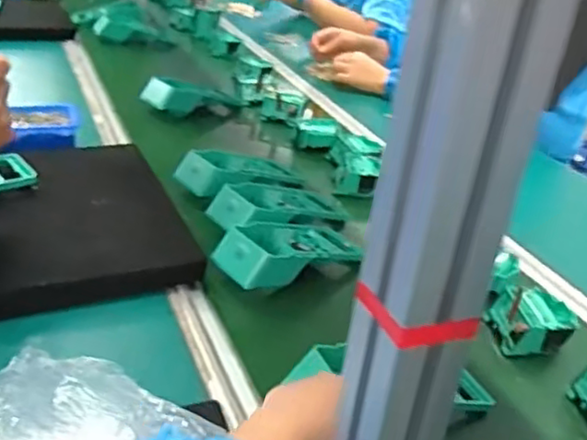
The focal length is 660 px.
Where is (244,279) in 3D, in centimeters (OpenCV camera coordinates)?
(-5.3, 6.6, 71.6)

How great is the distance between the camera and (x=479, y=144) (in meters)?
0.239

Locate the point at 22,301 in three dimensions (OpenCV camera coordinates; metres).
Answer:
(-0.268, 0.082, 0.653)

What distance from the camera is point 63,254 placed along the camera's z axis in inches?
28.29

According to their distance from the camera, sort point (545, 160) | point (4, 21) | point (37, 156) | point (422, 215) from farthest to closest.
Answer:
point (4, 21), point (545, 160), point (37, 156), point (422, 215)

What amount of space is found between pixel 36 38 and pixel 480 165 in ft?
5.518

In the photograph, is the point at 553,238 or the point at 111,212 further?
the point at 553,238

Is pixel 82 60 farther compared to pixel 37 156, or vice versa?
pixel 82 60

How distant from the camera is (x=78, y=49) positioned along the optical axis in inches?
61.96

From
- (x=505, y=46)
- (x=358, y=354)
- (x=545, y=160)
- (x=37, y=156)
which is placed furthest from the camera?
(x=545, y=160)

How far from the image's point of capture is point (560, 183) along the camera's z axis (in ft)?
4.543

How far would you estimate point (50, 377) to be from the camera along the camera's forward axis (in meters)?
0.494

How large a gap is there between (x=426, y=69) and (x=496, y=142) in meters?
0.037

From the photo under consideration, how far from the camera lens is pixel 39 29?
1700 mm

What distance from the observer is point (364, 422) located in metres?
0.311

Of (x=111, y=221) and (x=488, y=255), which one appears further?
(x=111, y=221)

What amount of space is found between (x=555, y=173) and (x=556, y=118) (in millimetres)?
115

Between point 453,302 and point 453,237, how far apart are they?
34mm

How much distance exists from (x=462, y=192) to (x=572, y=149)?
130.9 centimetres

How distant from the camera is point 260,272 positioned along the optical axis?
0.727 meters

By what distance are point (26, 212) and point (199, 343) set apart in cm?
28.0

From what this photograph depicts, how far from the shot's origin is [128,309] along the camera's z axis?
27.29 inches

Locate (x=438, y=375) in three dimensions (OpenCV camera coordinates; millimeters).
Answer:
(66, 71, 297)
